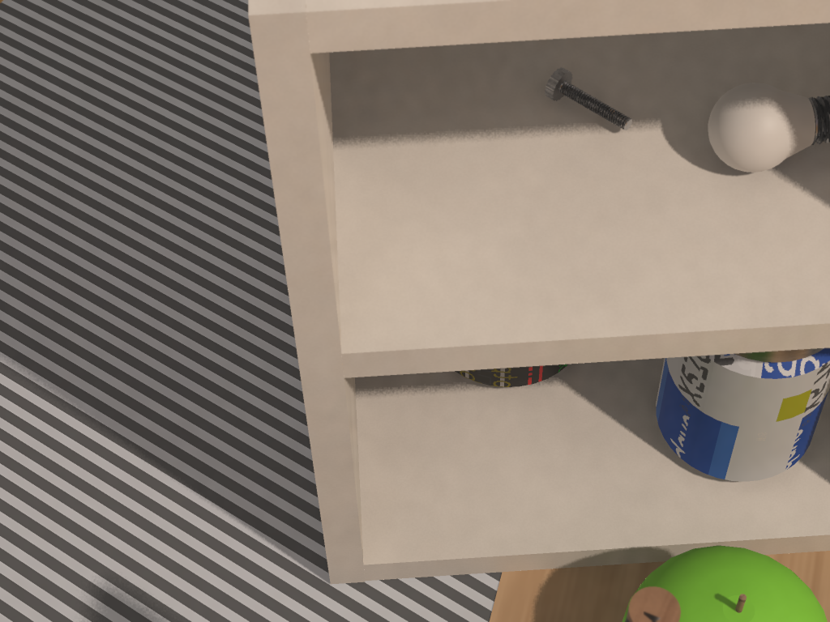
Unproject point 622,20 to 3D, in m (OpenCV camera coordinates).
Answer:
(0.053, -0.074, 0.407)

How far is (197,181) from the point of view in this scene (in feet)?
2.576

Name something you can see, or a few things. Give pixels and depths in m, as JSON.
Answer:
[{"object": "bolt", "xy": [565, 87], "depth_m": 0.578}]

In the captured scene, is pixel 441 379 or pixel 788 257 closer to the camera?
pixel 788 257

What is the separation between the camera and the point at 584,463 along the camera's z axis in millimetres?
669

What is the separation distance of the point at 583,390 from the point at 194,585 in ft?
0.608

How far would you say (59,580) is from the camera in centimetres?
65.9

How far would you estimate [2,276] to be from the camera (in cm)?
75.3

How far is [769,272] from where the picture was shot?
0.537 m

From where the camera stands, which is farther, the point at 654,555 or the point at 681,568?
the point at 654,555

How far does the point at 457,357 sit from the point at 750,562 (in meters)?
0.145

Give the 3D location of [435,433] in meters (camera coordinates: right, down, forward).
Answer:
(0.009, 0.053, 0.680)

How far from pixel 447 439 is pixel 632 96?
176mm

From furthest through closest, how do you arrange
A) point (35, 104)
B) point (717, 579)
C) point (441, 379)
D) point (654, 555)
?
point (35, 104), point (441, 379), point (654, 555), point (717, 579)

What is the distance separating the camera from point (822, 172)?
22.13 inches

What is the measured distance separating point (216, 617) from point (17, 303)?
0.629ft

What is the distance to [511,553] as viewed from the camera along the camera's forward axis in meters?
0.646

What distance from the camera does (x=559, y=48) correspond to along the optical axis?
23.65 inches
